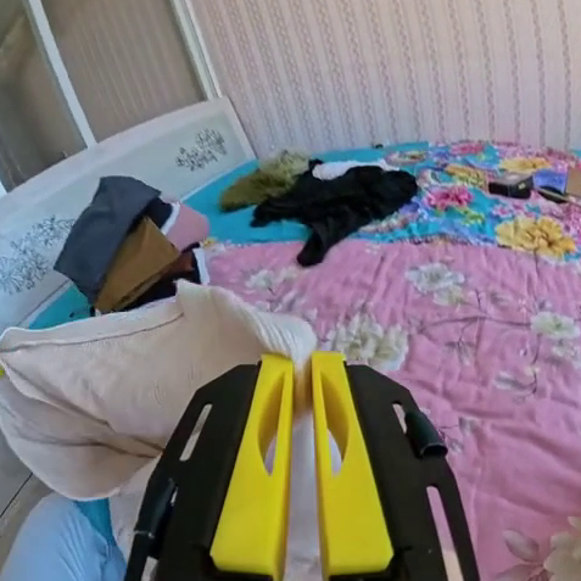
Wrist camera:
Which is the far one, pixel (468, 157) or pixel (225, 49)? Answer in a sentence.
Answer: My answer is pixel (225, 49).
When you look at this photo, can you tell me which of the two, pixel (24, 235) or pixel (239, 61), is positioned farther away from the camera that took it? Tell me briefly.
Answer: Looks like pixel (239, 61).
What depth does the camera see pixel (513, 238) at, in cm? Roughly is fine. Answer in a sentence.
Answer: The camera is 78 cm from pixel (513, 238).
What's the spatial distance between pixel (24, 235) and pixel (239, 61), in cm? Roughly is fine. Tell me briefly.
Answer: Around 149 cm.
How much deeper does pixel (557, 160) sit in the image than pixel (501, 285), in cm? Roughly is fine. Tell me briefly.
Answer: by 51 cm
